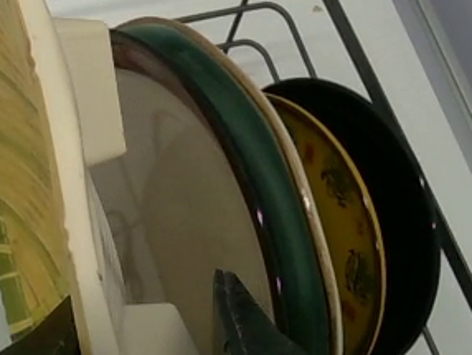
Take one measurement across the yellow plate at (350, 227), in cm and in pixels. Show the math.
Real size ≈ 9.7 cm
Edge pixels: (311, 114), (373, 345)
Apparent size = √((373 - 311)² + (345 - 114)²) = 239 px
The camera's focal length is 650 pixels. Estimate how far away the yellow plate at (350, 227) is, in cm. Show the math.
Depth = focal length × real size / apparent size = 650 × 9.7 / 239 = 26.4 cm
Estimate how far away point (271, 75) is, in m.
0.419
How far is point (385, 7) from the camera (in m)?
0.483
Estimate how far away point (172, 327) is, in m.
0.137
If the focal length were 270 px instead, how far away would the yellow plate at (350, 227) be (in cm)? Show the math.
Depth = focal length × real size / apparent size = 270 × 9.7 / 239 = 11.0 cm
